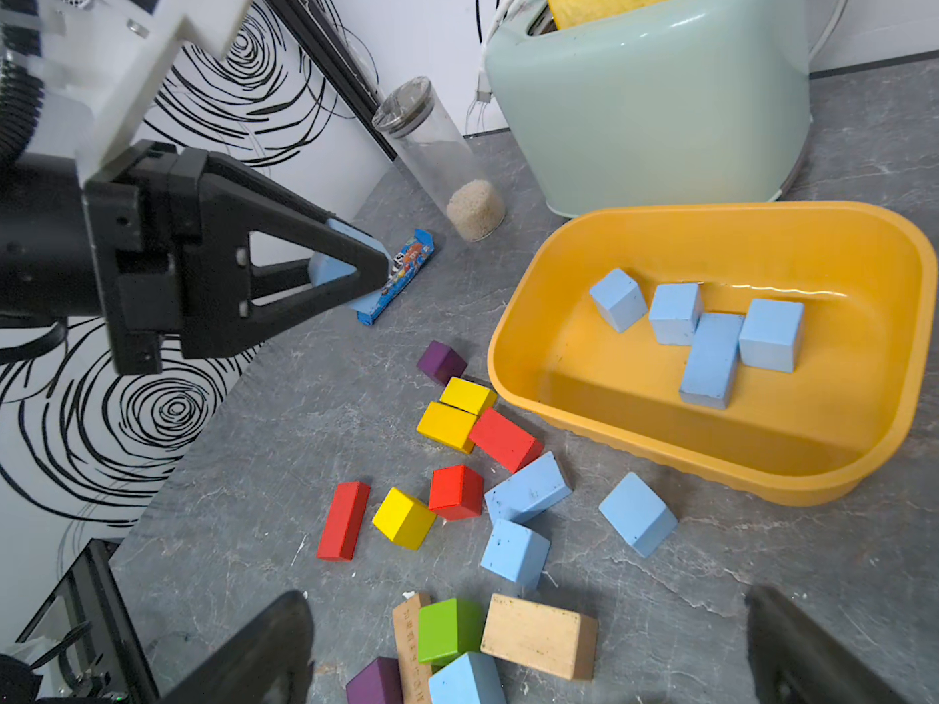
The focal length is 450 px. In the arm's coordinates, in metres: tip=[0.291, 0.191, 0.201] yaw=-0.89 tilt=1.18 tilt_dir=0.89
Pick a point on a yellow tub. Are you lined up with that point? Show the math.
Yellow tub: pixel (809, 427)
Where the gripper would land if lowered straight down: (701, 684)
Gap right in the picture: about 0.089 m
Gap up in the picture: about 0.113 m
Picture right, in the arm's axes = (cos(yaw), sin(yaw)) = (cos(-0.89), sin(-0.89)) = (0.629, -0.777)
Picture up, in the arm's axes = (-sin(yaw), cos(yaw)) = (0.777, 0.629)
Move = gap right * picture right + gap up * picture up = 0.089 * (0.629, -0.777) + 0.113 * (0.777, 0.629) = (0.144, 0.002) m
New position = tip + move = (0.291, 0.191) + (0.144, 0.002) = (0.435, 0.193) m
Length of the move = sqrt(0.144^2 + 0.002^2) = 0.144 m
Lined up (within 0.02 m)? 0.144 >= 0.02, so no
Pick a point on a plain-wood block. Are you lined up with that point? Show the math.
Plain-wood block: pixel (538, 635)
Where the gripper would land if lowered straight down: (701, 684)
Gap right in the picture: about -0.078 m
Gap up in the picture: about 0.021 m
Picture right, in the arm's axes = (cos(yaw), sin(yaw)) = (cos(-0.89), sin(-0.89)) = (0.629, -0.777)
Picture up, in the arm's axes = (-sin(yaw), cos(yaw)) = (0.777, 0.629)
Move = gap right * picture right + gap up * picture up = -0.078 * (0.629, -0.777) + 0.021 * (0.777, 0.629) = (-0.033, 0.074) m
New position = tip + move = (0.291, 0.191) + (-0.033, 0.074) = (0.258, 0.265) m
Length of the move = sqrt((-0.033)^2 + 0.074^2) = 0.081 m
Lined up (within 0.02 m)? 0.081 >= 0.02, so no
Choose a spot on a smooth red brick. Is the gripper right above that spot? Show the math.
Smooth red brick: pixel (347, 511)
Where the gripper would land if lowered straight down: (701, 684)
Gap right in the picture: about -0.268 m
Gap up in the picture: about 0.122 m
Picture right, in the arm's axes = (cos(yaw), sin(yaw)) = (cos(-0.89), sin(-0.89)) = (0.629, -0.777)
Picture up, in the arm's axes = (-sin(yaw), cos(yaw)) = (0.777, 0.629)
Move = gap right * picture right + gap up * picture up = -0.268 * (0.629, -0.777) + 0.122 * (0.777, 0.629) = (-0.074, 0.285) m
New position = tip + move = (0.291, 0.191) + (-0.074, 0.285) = (0.217, 0.476) m
Length of the move = sqrt((-0.074)^2 + 0.285^2) = 0.294 m
Lined up (within 0.02 m)? 0.294 >= 0.02, so no
